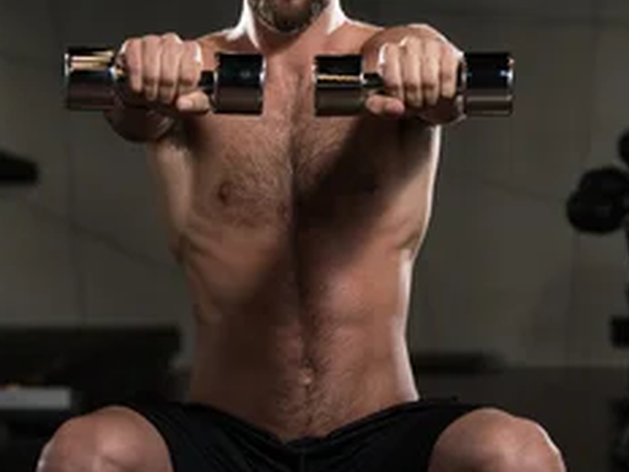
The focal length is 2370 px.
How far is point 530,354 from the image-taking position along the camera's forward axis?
12.2 metres

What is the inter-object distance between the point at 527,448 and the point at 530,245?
956 centimetres

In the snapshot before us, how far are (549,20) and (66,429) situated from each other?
31.8 feet

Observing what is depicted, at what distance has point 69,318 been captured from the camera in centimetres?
1225

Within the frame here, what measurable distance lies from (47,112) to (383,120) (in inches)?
371

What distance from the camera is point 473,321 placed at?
12.2 m

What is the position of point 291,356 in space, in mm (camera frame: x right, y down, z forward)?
(-27, 141, 2774)

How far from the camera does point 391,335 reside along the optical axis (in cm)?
282

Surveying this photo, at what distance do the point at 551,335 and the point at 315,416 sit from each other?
9460mm

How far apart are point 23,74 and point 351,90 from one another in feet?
32.0

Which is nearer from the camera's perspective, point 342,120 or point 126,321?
point 342,120

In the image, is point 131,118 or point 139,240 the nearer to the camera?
point 131,118

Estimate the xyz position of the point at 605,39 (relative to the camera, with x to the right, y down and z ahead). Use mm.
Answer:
(1481, -998, 12120)

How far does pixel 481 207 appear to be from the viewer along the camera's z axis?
12.1m

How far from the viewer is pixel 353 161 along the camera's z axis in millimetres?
2789

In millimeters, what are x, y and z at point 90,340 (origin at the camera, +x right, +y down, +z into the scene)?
(-938, 437, 9911)

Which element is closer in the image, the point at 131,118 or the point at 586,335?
the point at 131,118

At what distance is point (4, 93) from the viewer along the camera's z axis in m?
12.1

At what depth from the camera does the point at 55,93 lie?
12.1 metres

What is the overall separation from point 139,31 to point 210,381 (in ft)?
30.3

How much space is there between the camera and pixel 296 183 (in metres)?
2.80
